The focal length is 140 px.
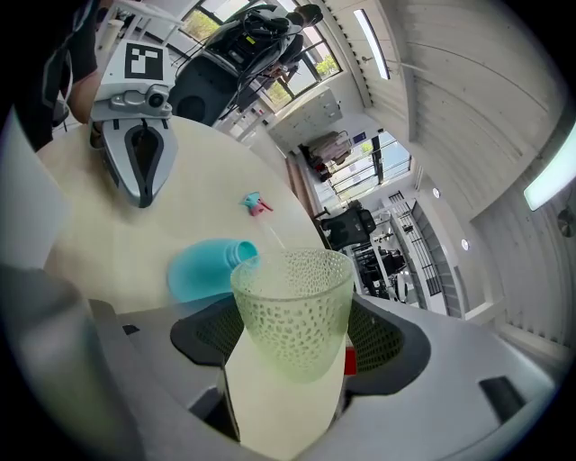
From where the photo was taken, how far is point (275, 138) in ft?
10.760

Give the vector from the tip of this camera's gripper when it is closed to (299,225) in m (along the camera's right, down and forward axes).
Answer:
(0.031, -0.065, 0.430)

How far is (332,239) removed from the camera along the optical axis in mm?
1784

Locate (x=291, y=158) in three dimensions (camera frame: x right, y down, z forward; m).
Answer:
(-0.061, -2.049, 3.680)

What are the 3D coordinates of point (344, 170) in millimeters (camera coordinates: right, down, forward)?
(2156, -2452, 5294)

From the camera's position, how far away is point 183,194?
19.2 centimetres

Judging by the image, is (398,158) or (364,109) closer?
(364,109)

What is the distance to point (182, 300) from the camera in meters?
0.128

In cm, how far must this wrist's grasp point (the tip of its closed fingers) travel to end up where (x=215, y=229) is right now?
18.8

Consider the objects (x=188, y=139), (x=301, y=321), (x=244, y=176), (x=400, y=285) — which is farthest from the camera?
(x=400, y=285)

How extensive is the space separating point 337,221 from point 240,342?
177.8 centimetres

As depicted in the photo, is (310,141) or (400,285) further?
(310,141)

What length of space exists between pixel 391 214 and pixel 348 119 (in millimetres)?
3572

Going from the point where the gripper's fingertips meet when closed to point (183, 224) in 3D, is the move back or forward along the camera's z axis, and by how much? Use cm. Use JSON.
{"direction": "forward", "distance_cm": 7.2}

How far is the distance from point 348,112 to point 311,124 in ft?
4.451

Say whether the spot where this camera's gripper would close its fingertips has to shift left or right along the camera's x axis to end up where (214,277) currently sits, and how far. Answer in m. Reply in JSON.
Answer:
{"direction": "left", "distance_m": 0.070}

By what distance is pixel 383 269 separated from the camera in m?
1.575

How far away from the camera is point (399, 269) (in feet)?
7.427

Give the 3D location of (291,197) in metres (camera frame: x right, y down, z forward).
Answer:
(-0.009, -0.133, 0.575)

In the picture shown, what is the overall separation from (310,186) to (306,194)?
0.369m

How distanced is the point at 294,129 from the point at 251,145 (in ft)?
5.020

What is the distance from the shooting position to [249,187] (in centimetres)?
36.1

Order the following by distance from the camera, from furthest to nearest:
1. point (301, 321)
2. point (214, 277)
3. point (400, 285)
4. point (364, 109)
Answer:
point (364, 109)
point (400, 285)
point (214, 277)
point (301, 321)

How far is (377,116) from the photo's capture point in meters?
2.693

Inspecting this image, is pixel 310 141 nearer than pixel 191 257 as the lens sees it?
No

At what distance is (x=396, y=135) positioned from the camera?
2.305 meters

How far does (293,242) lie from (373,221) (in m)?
1.627
